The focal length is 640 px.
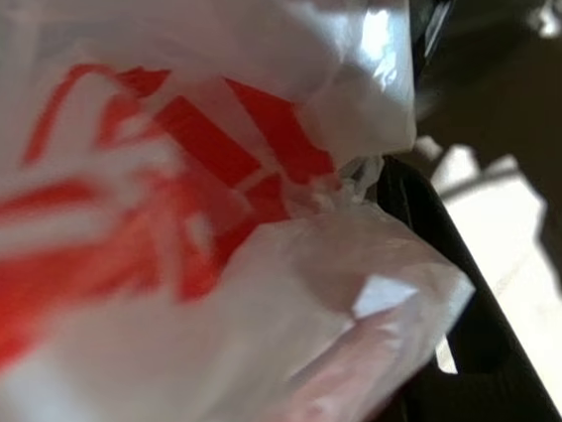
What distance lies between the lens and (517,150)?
0.36 meters

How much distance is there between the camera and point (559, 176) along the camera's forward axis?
347mm

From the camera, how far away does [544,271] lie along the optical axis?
1.220 feet

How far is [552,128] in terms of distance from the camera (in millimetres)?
341
